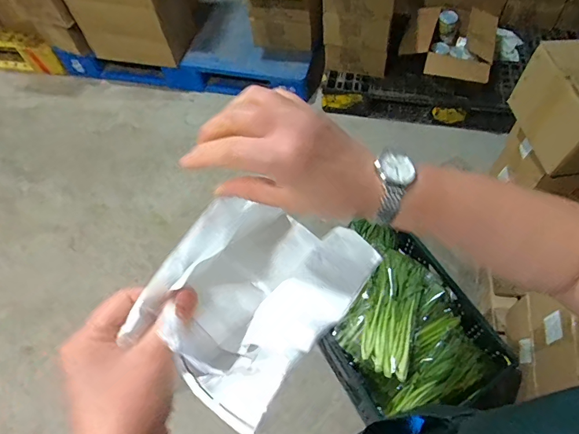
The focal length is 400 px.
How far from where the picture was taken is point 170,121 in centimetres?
212.6

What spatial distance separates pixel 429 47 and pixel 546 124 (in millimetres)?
1011

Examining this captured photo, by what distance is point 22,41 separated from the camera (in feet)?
7.613

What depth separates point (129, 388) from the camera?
0.248m

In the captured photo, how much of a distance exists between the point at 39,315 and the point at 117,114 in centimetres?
103.0

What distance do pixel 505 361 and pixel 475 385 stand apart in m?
0.106

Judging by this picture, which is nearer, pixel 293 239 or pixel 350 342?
pixel 293 239

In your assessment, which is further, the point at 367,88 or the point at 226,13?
the point at 226,13

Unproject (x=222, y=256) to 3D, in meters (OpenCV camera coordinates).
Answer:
(-0.050, 0.030, 0.325)

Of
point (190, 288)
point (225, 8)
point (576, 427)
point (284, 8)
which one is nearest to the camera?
point (576, 427)

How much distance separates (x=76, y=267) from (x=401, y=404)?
51.58 inches

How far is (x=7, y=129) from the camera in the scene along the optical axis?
7.541 feet

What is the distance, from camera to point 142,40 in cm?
199.2

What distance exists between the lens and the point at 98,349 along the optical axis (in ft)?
0.849

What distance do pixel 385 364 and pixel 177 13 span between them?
212.2 centimetres

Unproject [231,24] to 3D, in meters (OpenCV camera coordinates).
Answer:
(-0.308, -1.082, 2.320)

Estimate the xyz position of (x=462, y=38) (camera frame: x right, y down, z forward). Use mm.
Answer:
(957, -986, 2089)

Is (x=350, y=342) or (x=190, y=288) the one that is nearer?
(x=190, y=288)

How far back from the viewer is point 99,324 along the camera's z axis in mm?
269

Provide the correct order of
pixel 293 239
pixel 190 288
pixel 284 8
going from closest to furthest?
pixel 190 288, pixel 293 239, pixel 284 8

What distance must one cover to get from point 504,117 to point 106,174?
1.923m

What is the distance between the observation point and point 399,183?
0.909 feet

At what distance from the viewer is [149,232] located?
1788 mm
